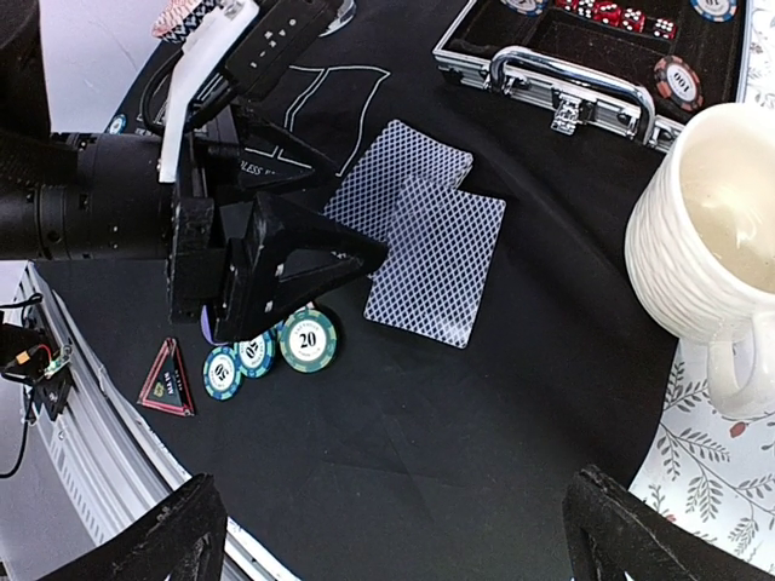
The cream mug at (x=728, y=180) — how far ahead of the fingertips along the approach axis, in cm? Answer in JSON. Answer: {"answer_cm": 10.3}
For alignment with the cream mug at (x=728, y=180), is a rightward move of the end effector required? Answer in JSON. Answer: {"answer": true}
